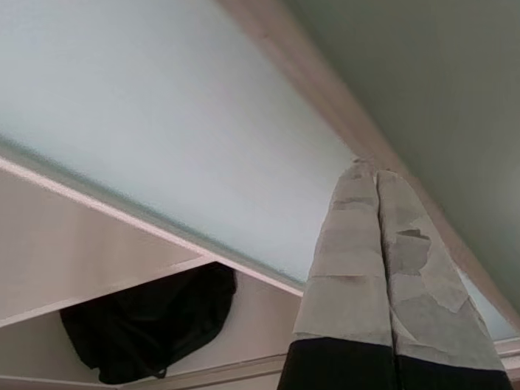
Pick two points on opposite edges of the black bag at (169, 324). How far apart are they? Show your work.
Physical size ≈ 33.5 cm
Edge pixels: (77, 354), (230, 305)
Size in pixels = √((230 − 77)² + (354 − 305)²) = 161 px
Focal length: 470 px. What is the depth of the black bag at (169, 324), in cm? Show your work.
Depth = focal length × physical size ÷ size in pixels = 470 × 33.5 ÷ 161 = 97.8 cm
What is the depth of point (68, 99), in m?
0.179
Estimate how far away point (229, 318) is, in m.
0.993
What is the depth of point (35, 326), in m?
0.926
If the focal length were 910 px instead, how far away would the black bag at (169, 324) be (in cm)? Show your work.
Depth = focal length × physical size ÷ size in pixels = 910 × 33.5 ÷ 161 = 189.3 cm
